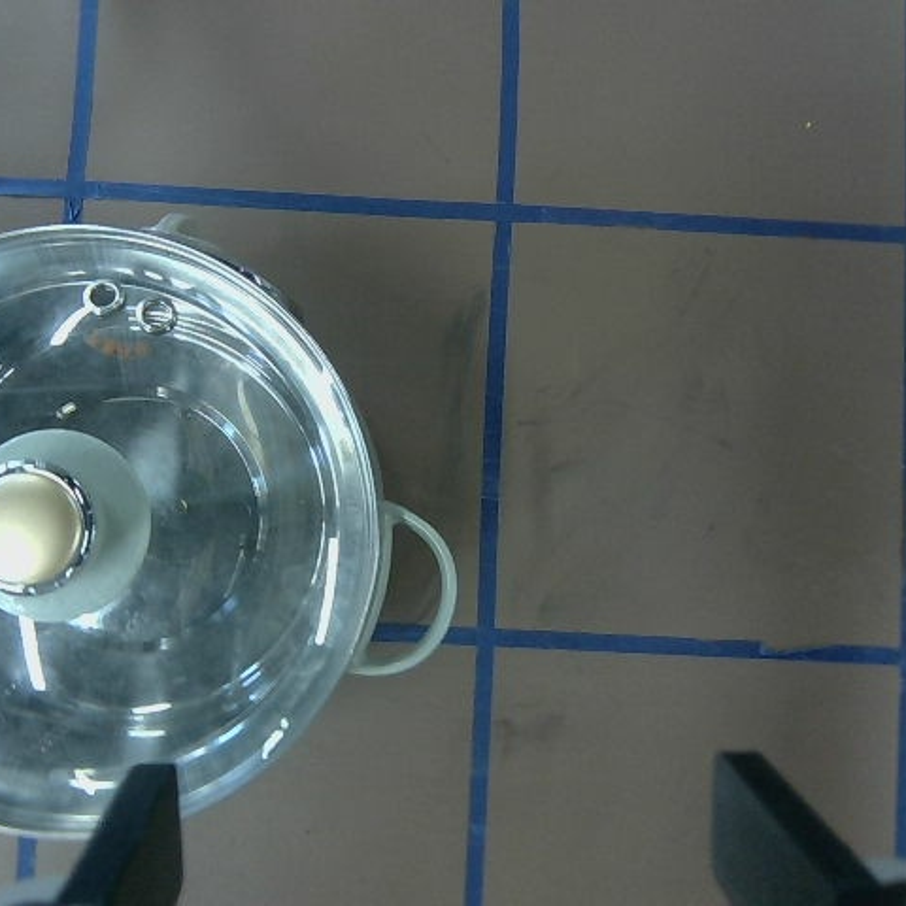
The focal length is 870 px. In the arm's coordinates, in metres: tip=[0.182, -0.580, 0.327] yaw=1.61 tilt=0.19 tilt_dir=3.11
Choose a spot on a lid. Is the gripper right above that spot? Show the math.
Lid: at (74, 538)
Where the gripper would land: (392, 614)
Gap right in the picture ≈ -0.108 m
Gap up in the picture ≈ 0.045 m
Picture right, in the arm's axes = (cos(yaw), sin(yaw)) = (cos(1.61), sin(1.61)) = (-0.039, 0.999)
Picture up, in the arm's axes = (-sin(yaw), cos(yaw)) = (-0.999, -0.039)
Move = gap right × picture right + gap up × picture up = -0.108 × (-0.039, 0.999) + 0.045 × (-0.999, -0.039) = (-0.041, -0.110) m
Goal = tip + move = (0.182, -0.580) + (-0.041, -0.110) = (0.141, -0.690) m
Length of the move = √((-0.041)² + (-0.110)²) = 0.117 m
Lined up (within 0.02 m)? 0.117 ≥ 0.02, so no
